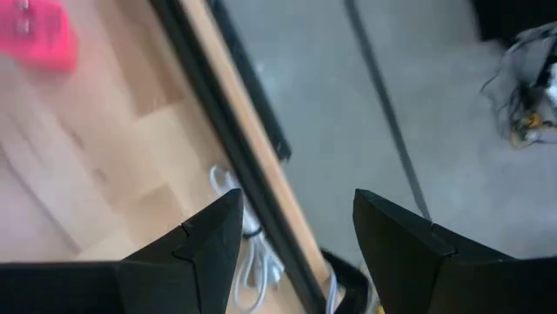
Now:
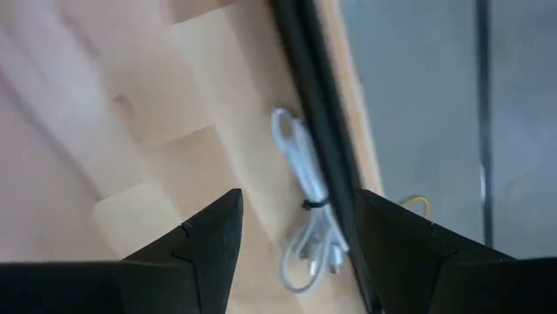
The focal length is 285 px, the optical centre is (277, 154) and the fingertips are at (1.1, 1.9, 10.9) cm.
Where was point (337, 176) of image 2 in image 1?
[266, 212]
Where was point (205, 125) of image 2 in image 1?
[161, 183]
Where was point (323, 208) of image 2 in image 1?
[258, 237]
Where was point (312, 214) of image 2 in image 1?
[250, 244]
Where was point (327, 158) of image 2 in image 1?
[255, 199]
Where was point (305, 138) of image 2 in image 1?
[235, 184]
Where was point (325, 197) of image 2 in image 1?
[258, 227]
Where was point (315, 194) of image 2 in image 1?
[249, 226]
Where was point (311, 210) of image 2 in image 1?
[249, 240]
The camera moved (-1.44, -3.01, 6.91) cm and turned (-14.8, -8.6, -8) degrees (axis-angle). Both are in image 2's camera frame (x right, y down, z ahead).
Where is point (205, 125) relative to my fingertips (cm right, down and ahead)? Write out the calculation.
In image 1: (161, 183)
Lens distortion: small
Corrected for the turn = (161, 183) rotated by (14.8, 8.6, 8) degrees = (209, 96)
Disparity in y = 96 - 125 = -29 px
Pixels from centre = 96 - 154 = -58 px
Depth = (focal length · move down - pixels from centre · move ahead) / disparity = (285 · (-3.01) - (-58) · 6.91) / (-29) = (-857.85 - (-400.78)) / (-29) = -457.07 / (-29) = 15.8 cm
Right of the camera = (x - centre x) · depth / focal length = (205 - 277) · 15.8 / 285 = -4.0 cm
Down from the camera = (y - centre y) · depth / focal length = (125 - 154) · 15.8 / 285 = -1.6 cm
From the fingertips = (right, down, depth) - fingertips = (-4.0, -1.6, 15.8) - (1.1, 1.9, 10.9) = (-5.1, -3.5, 4.9) cm
Between the fingers? no
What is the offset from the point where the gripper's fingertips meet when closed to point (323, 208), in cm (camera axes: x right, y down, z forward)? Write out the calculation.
In image 1: (258, 237)
Lens distortion: small
Corrected for the turn = (258, 237) rotated by (14.8, 8.6, 8) degrees = (295, 161)
Disparity in y = 161 - 208 = -47 px
Pixels from centre = 161 - 154 = 7 px
Depth = (focal length · move down - pixels from centre · move ahead) / disparity = (285 · (-3.01) - 7 · 6.91) / (-47) = (-857.85 - 48.37) / (-47) = -906.22 / (-47) = 19.3 cm
Right of the camera = (x - centre x) · depth / focal length = (323 - 277) · 19.3 / 285 = 3.1 cm
Down from the camera = (y - centre y) · depth / focal length = (208 - 154) · 19.3 / 285 = 3.7 cm
From the fingertips = (right, down, depth) - fingertips = (3.1, 3.7, 19.3) - (1.1, 1.9, 10.9) = (2.0, 1.8, 8.4) cm
Between the fingers? no
